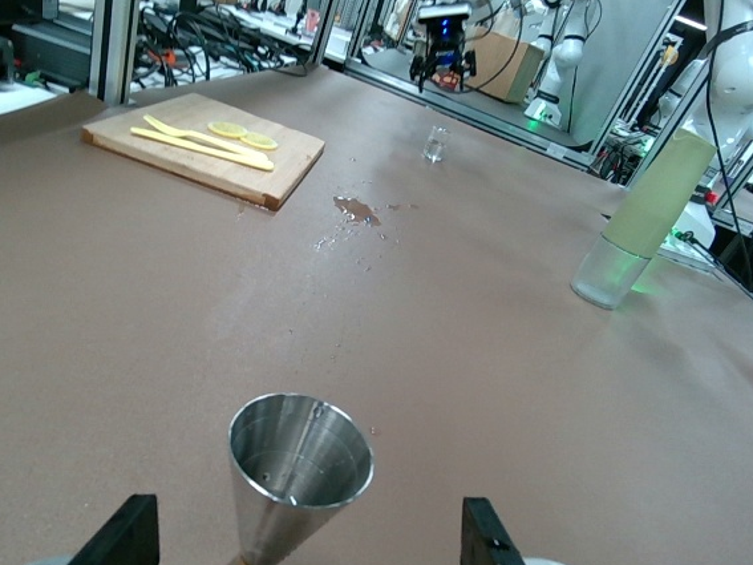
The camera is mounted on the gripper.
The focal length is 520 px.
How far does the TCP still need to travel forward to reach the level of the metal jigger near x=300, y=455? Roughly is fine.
Close to 2 cm.
